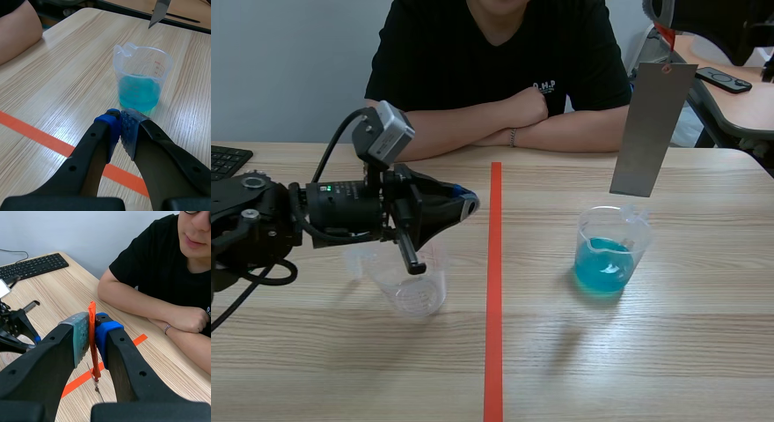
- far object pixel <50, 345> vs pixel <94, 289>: pixel <94, 289>
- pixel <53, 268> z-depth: 76.7 centimeters
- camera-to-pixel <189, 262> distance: 45.9 centimeters
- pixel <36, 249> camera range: 89.9 centimeters
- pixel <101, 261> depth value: 93.0 centimeters
